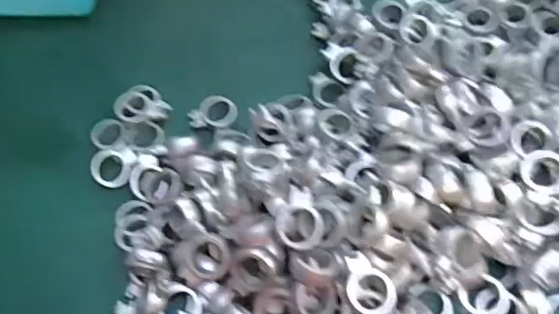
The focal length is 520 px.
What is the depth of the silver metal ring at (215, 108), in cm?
39.0
